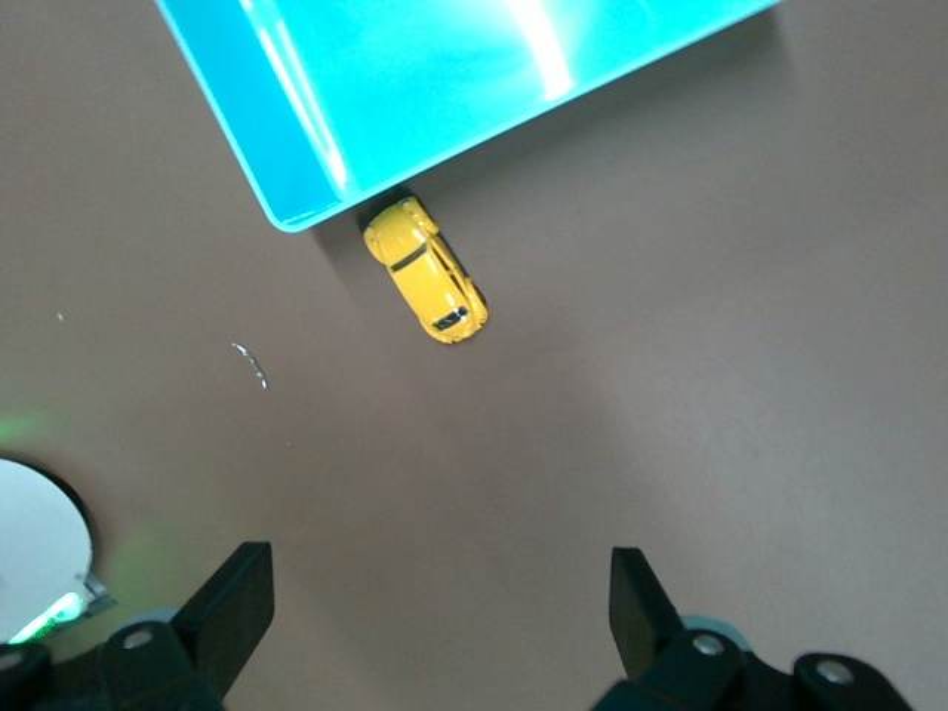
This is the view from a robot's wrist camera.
- From the wrist cam's point of view, where is the car at 427,271 relative to the gripper's aim, horizontally and vertically, in cm? Format: JSON Use signs: + is right and down.
- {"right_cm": -2.5, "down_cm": -10.3}
- Along the direction of approach, how far does the car at 427,271 lie ahead of the tips, in cm? Format: JSON
- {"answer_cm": 23.3}
